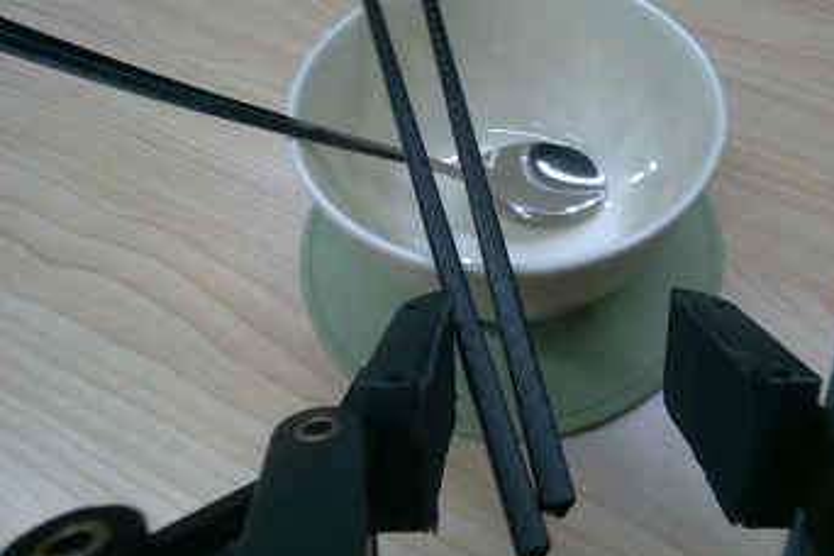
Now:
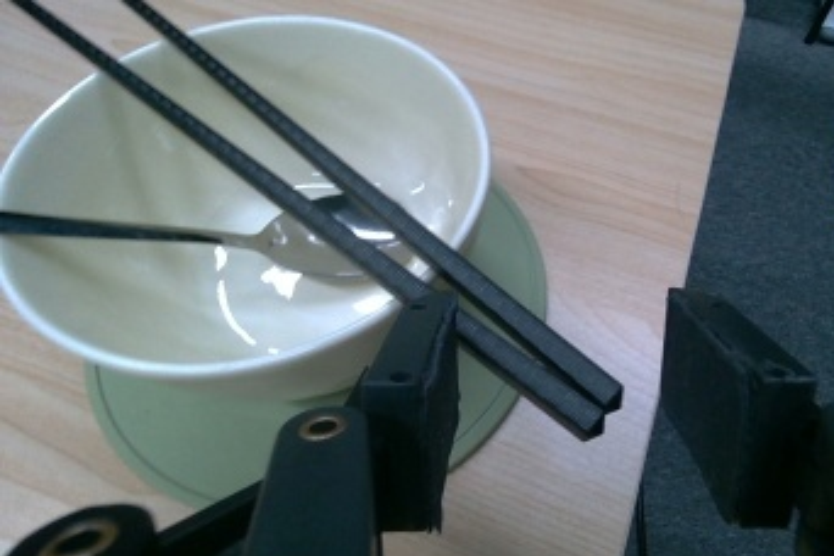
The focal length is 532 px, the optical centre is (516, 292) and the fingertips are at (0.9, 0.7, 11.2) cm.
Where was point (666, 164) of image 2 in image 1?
out of view
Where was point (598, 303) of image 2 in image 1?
[772, 275]
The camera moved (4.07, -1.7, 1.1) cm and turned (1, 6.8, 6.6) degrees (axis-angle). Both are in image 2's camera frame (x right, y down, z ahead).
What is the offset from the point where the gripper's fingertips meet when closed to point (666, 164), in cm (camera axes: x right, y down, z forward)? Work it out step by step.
In image 1: out of view, so can't triangulate
Depth by eye ~ 24.0 cm
Right of the camera = (x - centre x) * depth / focal length = (666 - 516) * 24.0 / 532 = 6.8 cm
Down from the camera = (y - centre y) * depth / focal length = (164 - 292) * 24.0 / 532 = -5.8 cm
From the fingertips = (right, down, depth) - fingertips = (6.8, -5.8, 24.0) - (0.9, 0.7, 11.2) = (5.9, -6.5, 12.8) cm
Between the fingers? no
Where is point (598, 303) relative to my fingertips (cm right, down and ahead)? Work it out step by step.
In image 1: (772, 275)
Lens distortion: small
Without the rotation = (772, 275) rotated by (-1, -6.8, -6.6) degrees = (695, 260)
Parallax in x = 695 - 598 = 97 px
Pixels from centre = 695 - 516 = 179 px
Depth = (focal length * move right - pixels from centre * move ahead) / parallax = (532 * 4.07 - 179 * 1.1) / 97 = (2165.24 - 196.9) / 97 = 1968.34 / 97 = 20.3 cm
Right of the camera = (x - centre x) * depth / focal length = (598 - 516) * 20.3 / 532 = 3.1 cm
Down from the camera = (y - centre y) * depth / focal length = (303 - 292) * 20.3 / 532 = 0.4 cm
From the fingertips = (right, down, depth) - fingertips = (3.1, 0.4, 20.3) - (0.9, 0.7, 11.2) = (2.2, -0.3, 9.1) cm
Between the fingers? no
